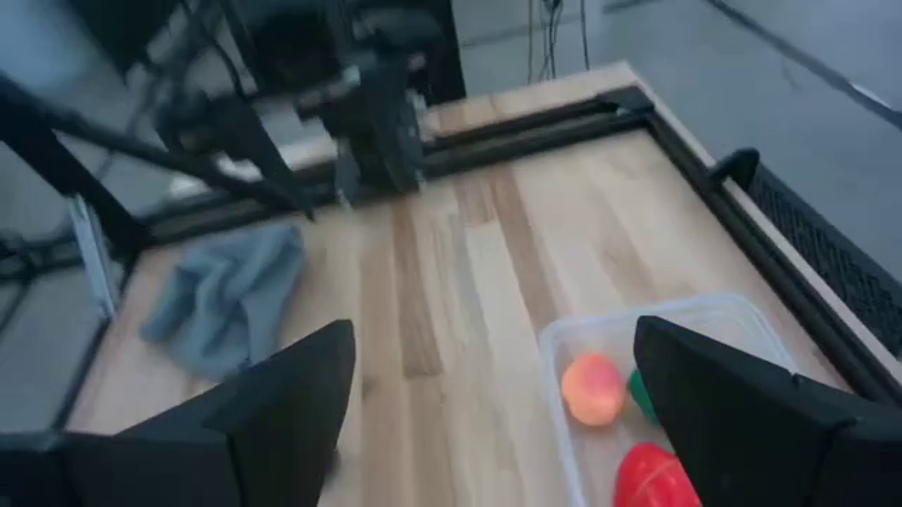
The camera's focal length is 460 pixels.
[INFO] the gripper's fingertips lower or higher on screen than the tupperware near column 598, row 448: higher
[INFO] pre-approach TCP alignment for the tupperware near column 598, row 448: 10.6 centimetres right, 21.6 centimetres down
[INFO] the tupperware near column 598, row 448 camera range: 36.3 centimetres
